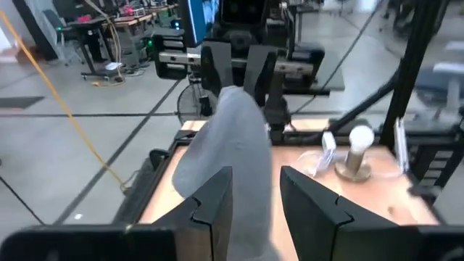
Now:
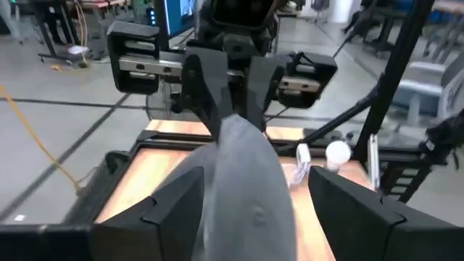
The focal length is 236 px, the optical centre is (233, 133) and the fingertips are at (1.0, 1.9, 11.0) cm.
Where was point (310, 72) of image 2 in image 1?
[306, 57]
